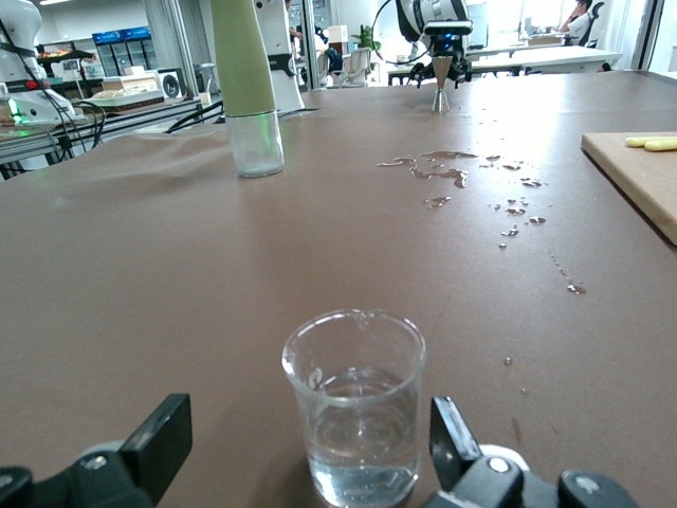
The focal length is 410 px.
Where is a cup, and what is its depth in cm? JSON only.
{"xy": [353, 362], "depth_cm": 20.1}
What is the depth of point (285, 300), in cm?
28.6
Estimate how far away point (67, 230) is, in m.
0.450
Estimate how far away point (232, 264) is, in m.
0.342
